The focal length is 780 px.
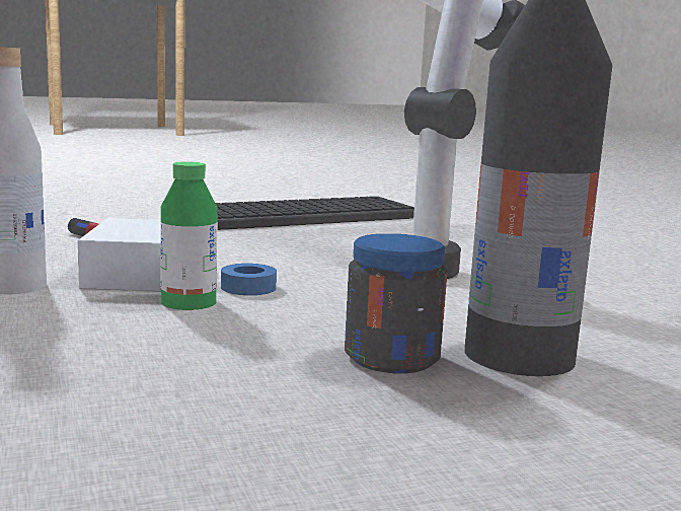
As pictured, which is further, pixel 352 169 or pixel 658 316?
pixel 352 169

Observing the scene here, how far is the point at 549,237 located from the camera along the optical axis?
57.7 centimetres

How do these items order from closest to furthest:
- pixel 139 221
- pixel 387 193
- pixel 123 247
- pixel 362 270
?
pixel 362 270
pixel 123 247
pixel 139 221
pixel 387 193

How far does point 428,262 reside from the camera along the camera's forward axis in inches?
22.65

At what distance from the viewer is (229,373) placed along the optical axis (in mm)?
574

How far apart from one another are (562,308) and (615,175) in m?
1.438

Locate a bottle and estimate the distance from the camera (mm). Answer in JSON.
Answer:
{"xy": [9, 184], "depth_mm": 715}

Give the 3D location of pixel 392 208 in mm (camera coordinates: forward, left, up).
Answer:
(1221, -81, 74)

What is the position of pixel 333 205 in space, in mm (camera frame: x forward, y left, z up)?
(1221, 10, 79)

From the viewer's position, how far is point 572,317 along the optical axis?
602 millimetres

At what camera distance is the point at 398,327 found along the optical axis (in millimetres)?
578

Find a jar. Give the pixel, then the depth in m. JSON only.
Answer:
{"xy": [395, 302], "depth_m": 0.573}

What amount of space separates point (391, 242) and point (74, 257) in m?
0.456

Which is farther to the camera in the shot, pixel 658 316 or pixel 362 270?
pixel 658 316

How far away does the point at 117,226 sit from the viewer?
0.828 meters

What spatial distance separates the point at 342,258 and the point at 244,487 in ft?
1.797

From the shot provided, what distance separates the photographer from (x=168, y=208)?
701 mm

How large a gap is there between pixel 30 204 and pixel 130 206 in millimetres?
498

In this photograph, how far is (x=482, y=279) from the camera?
609 millimetres
